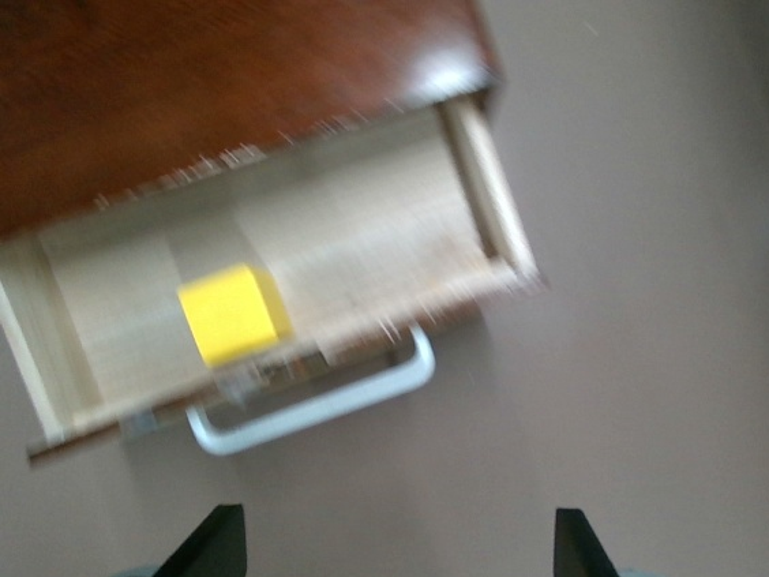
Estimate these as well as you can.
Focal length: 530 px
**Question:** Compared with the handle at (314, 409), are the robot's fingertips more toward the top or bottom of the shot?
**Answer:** bottom

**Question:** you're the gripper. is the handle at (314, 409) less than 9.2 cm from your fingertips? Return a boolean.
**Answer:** false

